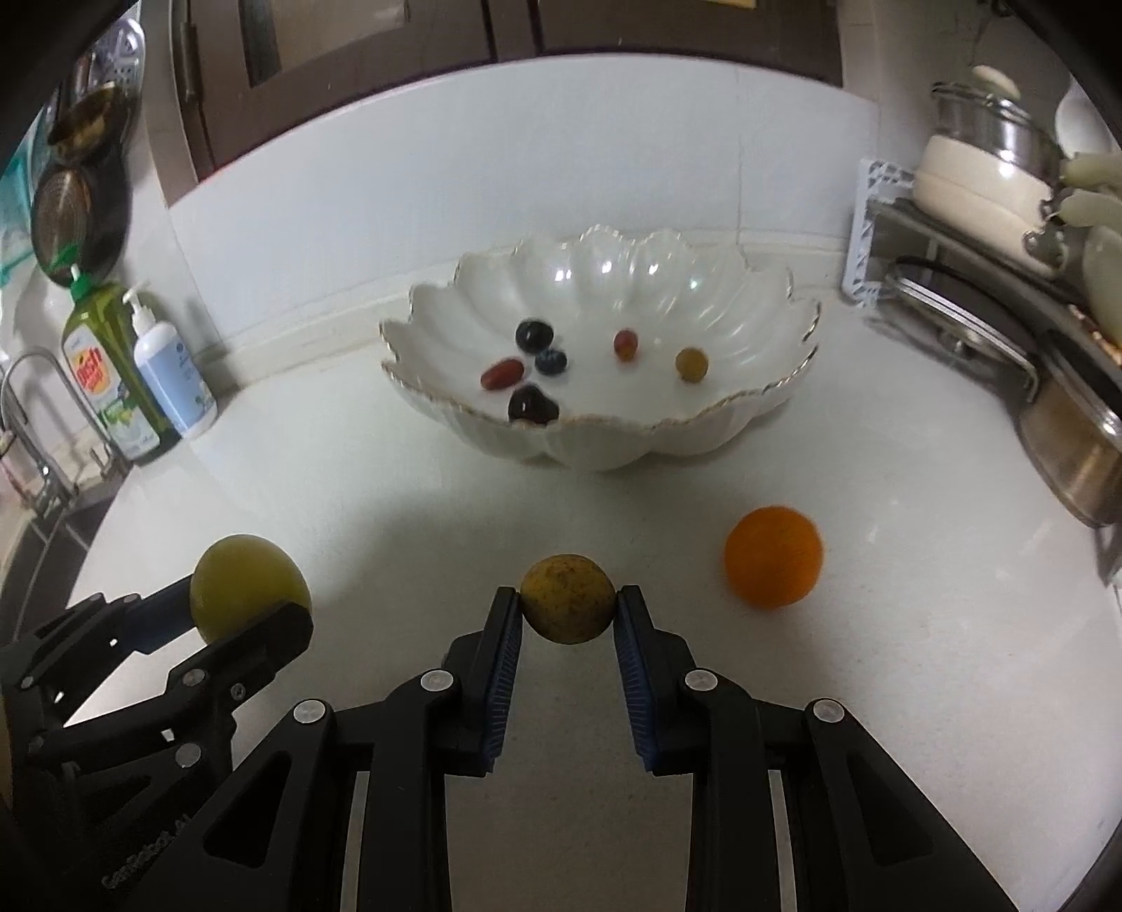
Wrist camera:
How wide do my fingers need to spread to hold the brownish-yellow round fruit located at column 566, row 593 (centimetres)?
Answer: around 2.6 cm
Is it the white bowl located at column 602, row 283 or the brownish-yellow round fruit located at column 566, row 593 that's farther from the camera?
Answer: the white bowl
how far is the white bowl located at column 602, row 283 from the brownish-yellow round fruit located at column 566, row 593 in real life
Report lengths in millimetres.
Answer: around 319 mm
